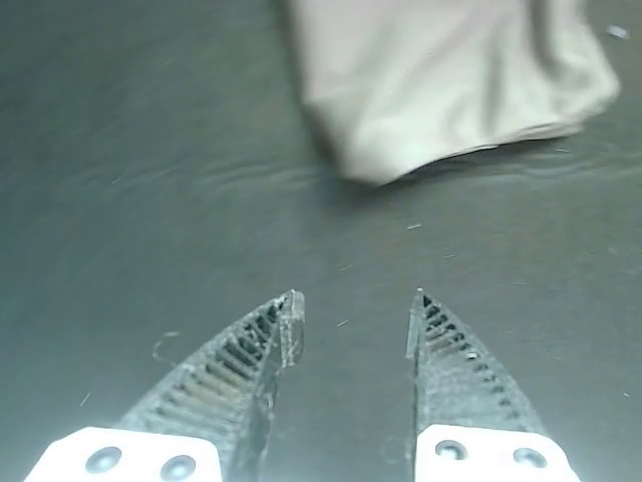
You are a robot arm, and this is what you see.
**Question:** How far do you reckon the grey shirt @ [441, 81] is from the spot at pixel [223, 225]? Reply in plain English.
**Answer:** distance from the grey shirt @ [441, 81] to the spot at pixel [223, 225] is roughly 17cm

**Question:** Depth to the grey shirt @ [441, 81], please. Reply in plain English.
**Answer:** In camera coordinates, the grey shirt @ [441, 81] has a depth of 29cm.

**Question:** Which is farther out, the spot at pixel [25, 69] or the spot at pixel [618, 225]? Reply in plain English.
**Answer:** Depth comparison of the spot at pixel [25, 69] and the spot at pixel [618, 225]: the farther is the spot at pixel [618, 225].

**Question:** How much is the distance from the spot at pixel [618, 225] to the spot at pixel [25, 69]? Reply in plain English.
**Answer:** Going straight from the spot at pixel [618, 225] to the spot at pixel [25, 69] covers 39cm.

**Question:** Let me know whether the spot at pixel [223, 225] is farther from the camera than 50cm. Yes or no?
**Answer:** no

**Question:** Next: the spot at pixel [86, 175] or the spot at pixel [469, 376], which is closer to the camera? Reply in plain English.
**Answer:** Of the spot at pixel [86, 175] and the spot at pixel [469, 376], the camera is closer to the spot at pixel [469, 376].

